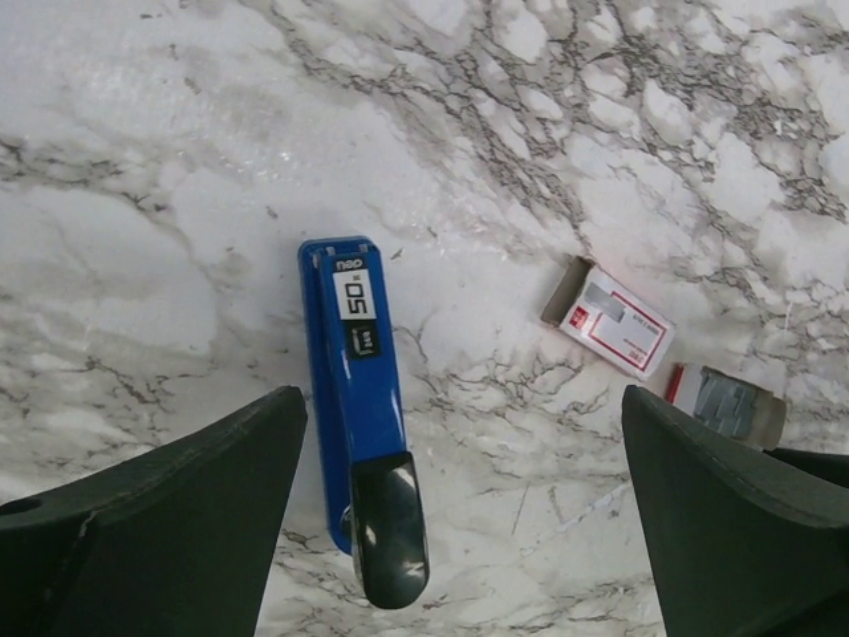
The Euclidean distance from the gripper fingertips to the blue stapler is 0.098 metres.
